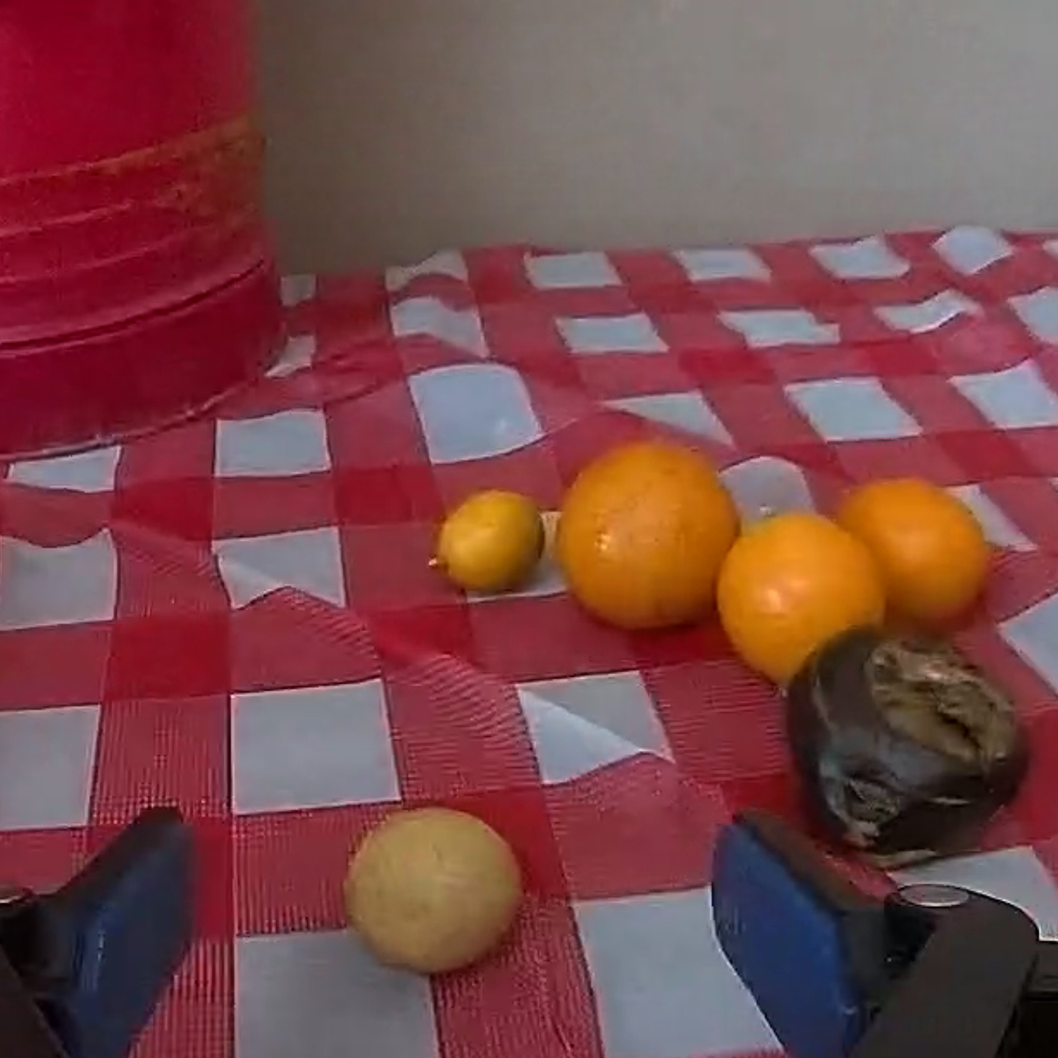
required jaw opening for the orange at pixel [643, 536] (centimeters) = 3.4
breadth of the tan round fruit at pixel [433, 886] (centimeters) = 2.5
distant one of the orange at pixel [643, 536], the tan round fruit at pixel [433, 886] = orange
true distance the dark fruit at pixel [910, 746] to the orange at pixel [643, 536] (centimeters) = 7.3
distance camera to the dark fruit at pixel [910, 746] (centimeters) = 19.5
